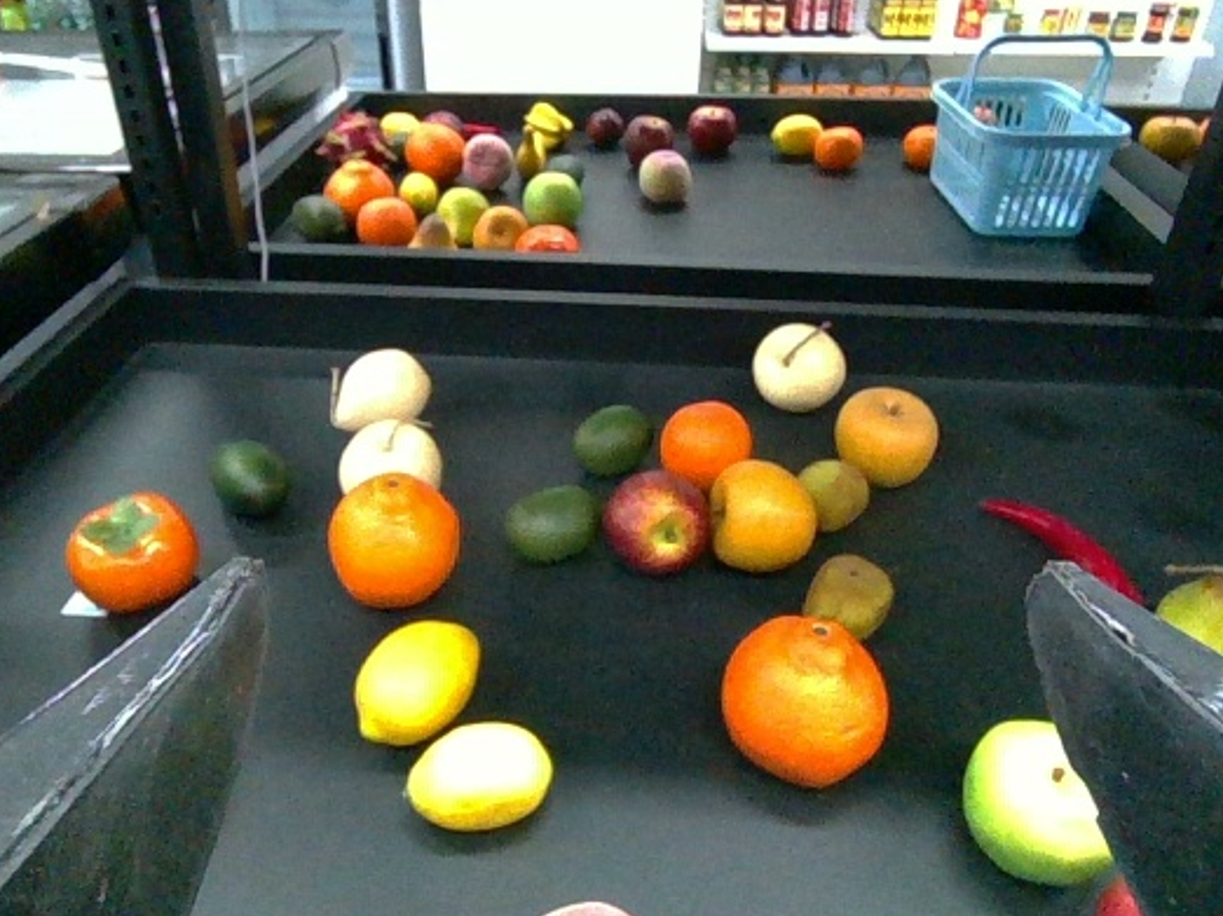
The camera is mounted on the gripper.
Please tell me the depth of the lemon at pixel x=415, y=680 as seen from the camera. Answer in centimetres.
59.5 centimetres.
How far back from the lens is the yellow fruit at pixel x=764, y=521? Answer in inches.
28.0 inches.
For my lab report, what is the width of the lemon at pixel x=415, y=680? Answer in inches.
3.0 inches.
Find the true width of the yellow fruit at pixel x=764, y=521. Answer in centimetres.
8.0 centimetres.
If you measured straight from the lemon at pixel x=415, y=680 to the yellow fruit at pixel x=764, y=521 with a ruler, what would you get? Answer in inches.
11.3 inches.
